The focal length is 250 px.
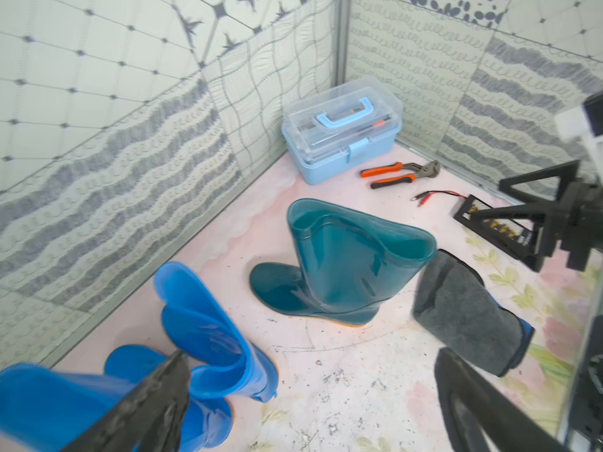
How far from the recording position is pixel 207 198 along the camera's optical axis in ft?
1.99

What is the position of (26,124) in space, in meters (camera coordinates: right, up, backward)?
(-0.335, 0.117, -0.323)

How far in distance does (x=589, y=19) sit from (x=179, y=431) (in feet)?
2.15

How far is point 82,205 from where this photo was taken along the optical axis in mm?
418

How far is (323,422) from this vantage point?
16.12 inches

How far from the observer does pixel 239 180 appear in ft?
2.13

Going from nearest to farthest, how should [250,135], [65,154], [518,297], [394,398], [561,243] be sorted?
[561,243] < [65,154] < [394,398] < [518,297] < [250,135]

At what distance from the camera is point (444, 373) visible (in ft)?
0.29

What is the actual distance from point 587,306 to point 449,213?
0.925 ft

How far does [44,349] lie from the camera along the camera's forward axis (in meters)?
0.49

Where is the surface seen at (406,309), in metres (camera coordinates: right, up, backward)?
(0.201, -0.148, -0.478)

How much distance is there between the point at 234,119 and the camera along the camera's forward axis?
0.55 meters

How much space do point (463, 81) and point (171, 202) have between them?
2.183ft

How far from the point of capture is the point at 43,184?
366mm

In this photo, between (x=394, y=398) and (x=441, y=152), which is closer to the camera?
(x=394, y=398)

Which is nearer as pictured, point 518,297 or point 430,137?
point 518,297

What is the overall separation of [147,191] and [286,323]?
34.7cm
